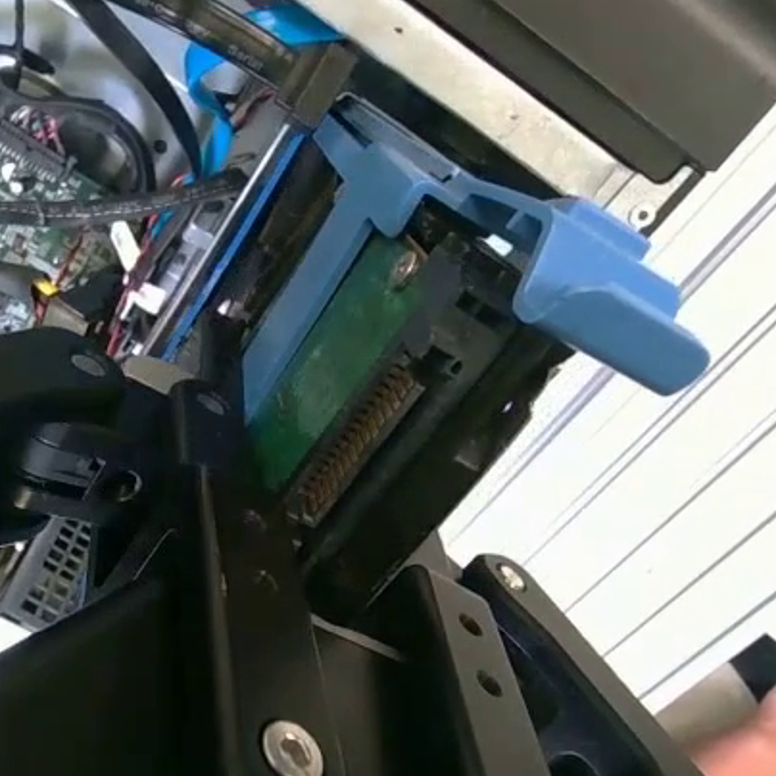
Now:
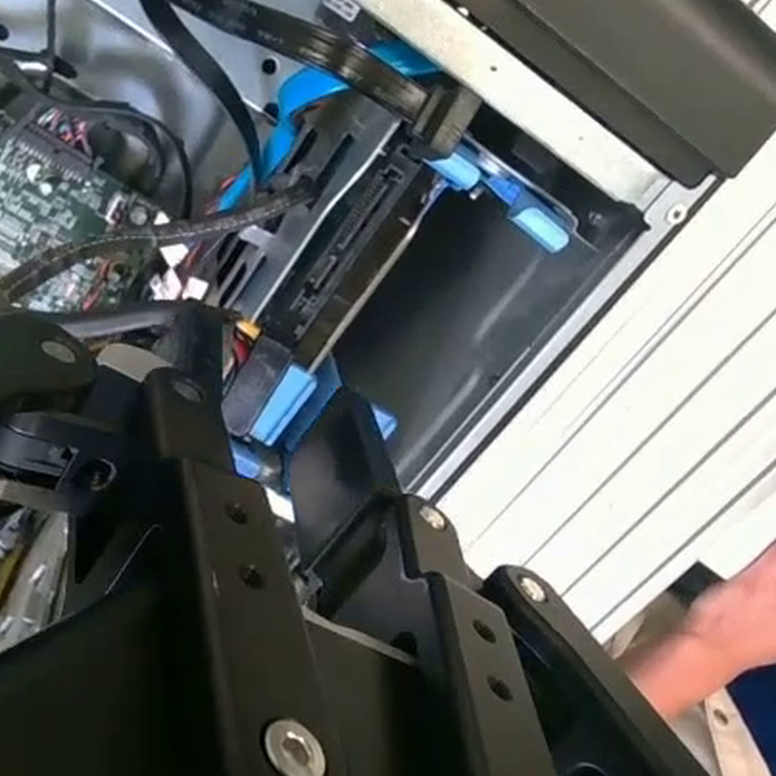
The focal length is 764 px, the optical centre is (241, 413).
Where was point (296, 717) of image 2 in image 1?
on the gripper
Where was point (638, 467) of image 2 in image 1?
[683, 527]
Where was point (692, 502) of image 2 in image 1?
[749, 572]
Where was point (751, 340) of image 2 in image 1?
out of view
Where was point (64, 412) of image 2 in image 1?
on the gripper
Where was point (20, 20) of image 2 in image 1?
out of view
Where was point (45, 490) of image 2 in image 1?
on the gripper
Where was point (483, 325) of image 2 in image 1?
hidden
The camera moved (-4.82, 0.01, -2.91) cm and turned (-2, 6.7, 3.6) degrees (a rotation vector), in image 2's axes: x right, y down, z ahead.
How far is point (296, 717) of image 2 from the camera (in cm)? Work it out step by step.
In image 1: it moves with the camera, so can't triangulate
Estimated depth ≈ 6.9 cm
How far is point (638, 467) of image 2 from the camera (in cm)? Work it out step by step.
In image 1: (683, 527)
Lens distortion: small
Without the rotation = (683, 527) rotated by (2, -6.7, -3.6) degrees = (574, 471)
Disparity in x = 574 - 638 = -64 px
Pixels from centre = 574 - 241 = 333 px
Depth = (focal length * move right - pixels from centre * move ahead) / disparity = (764 * (-4.82) - 333 * (-2.91)) / (-64) = (-3682.48 - (-969.03)) / (-64) = -2713.45 / (-64) = 42.4 cm
